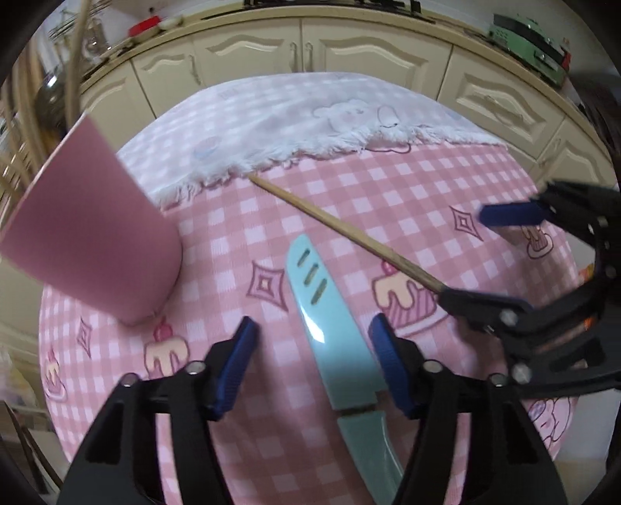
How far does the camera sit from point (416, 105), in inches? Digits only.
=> 8.4
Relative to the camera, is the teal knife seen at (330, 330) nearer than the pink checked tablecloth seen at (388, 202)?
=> Yes
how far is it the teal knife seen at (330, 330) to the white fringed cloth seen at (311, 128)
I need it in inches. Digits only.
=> 6.5
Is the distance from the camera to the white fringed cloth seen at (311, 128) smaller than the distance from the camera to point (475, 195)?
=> No
